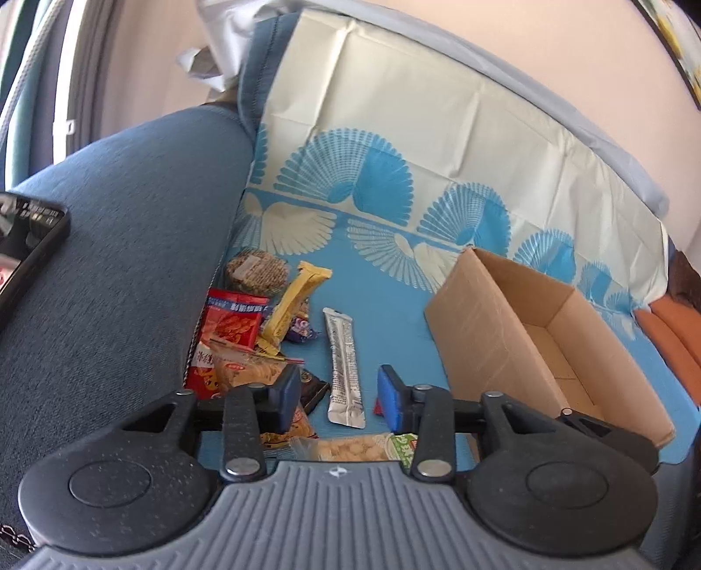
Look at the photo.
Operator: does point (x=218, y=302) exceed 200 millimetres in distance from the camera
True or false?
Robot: true
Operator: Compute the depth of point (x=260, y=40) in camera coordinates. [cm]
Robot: 44.3 centimetres
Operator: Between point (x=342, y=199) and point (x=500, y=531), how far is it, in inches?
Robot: 23.6 inches
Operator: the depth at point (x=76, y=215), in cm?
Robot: 14.2 centimetres
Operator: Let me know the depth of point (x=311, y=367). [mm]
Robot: 343 millimetres
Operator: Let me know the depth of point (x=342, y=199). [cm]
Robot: 59.8 centimetres
